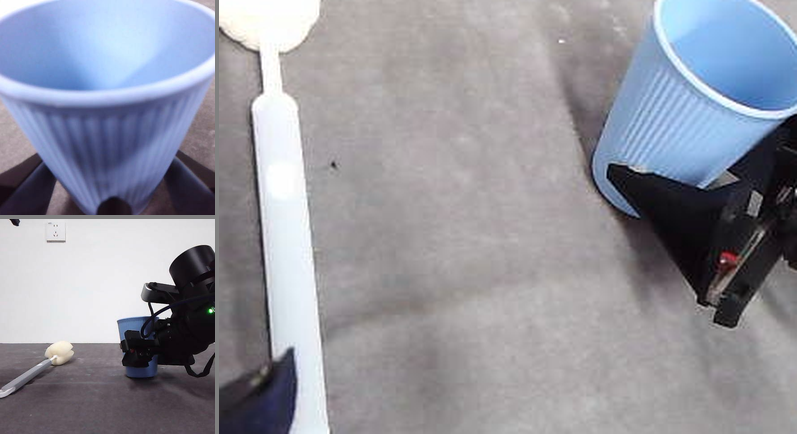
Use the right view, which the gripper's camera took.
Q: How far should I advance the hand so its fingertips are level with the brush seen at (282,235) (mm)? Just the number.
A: 178
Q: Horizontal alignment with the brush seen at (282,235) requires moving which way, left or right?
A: left
